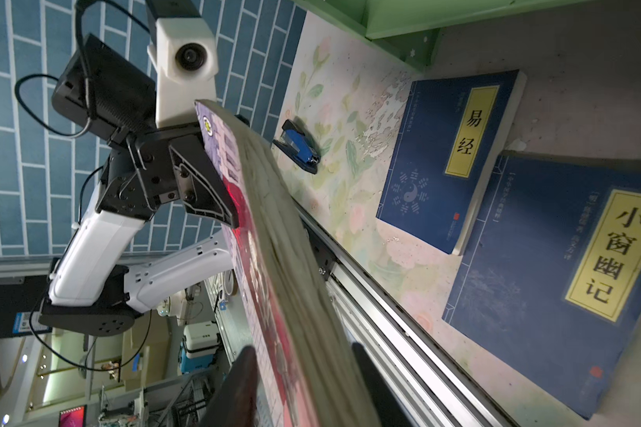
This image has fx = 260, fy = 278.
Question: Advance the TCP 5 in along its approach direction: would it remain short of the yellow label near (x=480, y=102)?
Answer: yes

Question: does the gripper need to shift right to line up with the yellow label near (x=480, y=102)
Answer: yes

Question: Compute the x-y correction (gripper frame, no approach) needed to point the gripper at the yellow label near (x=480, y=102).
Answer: right: 7.9 in, up: 2.1 in

